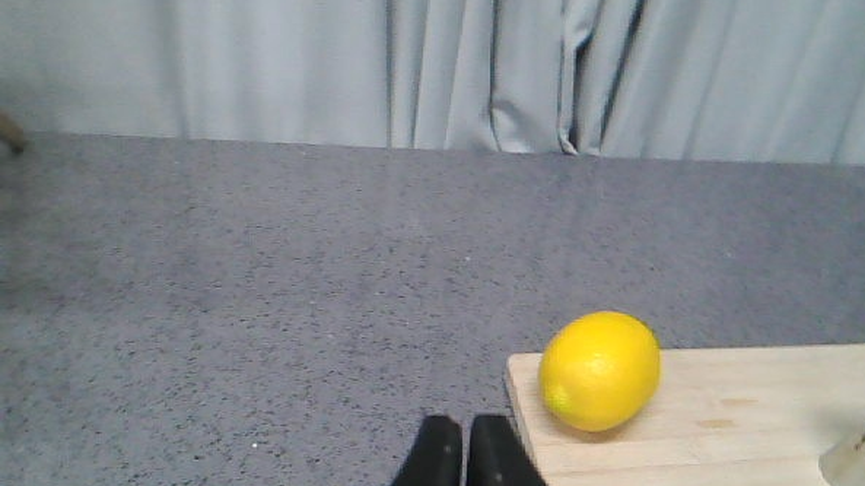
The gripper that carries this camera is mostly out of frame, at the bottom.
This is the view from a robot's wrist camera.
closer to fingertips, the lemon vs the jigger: the lemon
